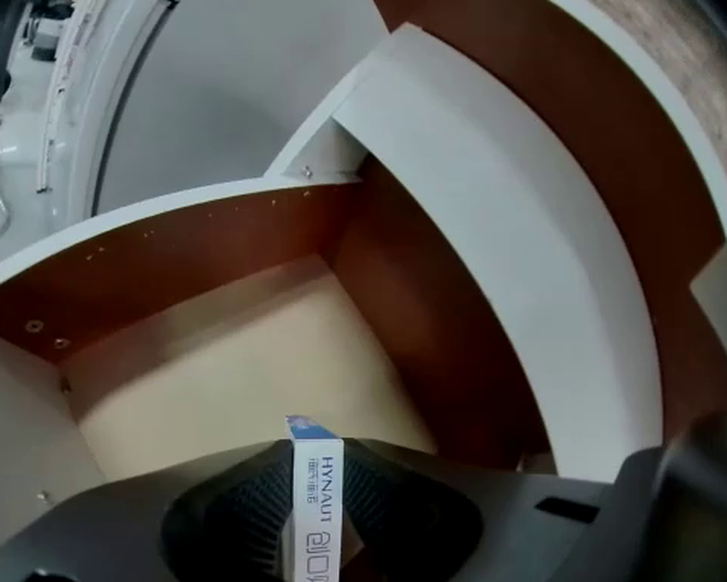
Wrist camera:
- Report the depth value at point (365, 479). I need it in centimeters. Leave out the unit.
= 7.5
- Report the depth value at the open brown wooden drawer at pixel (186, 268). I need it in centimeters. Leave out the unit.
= 13.1
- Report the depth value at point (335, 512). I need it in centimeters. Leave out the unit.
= 7.6
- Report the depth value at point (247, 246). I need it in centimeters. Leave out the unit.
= 16.2
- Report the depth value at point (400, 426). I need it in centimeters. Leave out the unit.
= 20.2
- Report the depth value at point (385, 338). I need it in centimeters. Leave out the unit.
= 22.1
